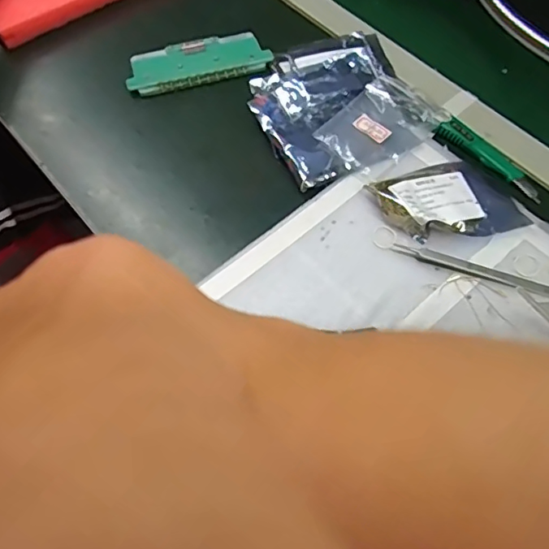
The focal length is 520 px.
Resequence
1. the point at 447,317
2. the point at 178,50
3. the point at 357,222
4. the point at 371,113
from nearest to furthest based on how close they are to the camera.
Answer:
the point at 447,317 → the point at 357,222 → the point at 371,113 → the point at 178,50

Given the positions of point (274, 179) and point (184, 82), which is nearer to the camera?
point (274, 179)

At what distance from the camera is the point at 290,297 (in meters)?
0.432

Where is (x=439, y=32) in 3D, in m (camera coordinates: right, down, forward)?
(0.290, -0.425, 0.919)

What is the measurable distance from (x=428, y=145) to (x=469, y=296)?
0.158 m

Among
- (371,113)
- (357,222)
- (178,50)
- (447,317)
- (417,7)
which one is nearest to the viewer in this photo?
(447,317)

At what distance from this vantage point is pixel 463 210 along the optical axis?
460 millimetres

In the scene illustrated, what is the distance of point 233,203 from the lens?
48.7cm

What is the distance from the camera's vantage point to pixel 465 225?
0.456m

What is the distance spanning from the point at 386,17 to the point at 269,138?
61.3 cm

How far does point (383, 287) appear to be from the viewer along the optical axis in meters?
0.438

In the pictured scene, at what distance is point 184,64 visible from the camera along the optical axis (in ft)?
1.843

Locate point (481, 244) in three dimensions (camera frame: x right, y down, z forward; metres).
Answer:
(0.178, -0.025, 0.450)

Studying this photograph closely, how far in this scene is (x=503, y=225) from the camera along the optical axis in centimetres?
45.8

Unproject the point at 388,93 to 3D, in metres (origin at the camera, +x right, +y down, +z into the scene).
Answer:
(0.114, -0.181, 0.525)

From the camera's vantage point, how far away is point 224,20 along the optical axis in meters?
0.682

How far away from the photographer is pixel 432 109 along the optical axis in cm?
51.4

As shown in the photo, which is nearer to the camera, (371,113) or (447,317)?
(447,317)

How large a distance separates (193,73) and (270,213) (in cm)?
19.8

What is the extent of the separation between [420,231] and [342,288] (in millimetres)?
86

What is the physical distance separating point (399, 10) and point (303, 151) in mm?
623

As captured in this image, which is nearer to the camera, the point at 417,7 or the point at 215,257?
the point at 215,257
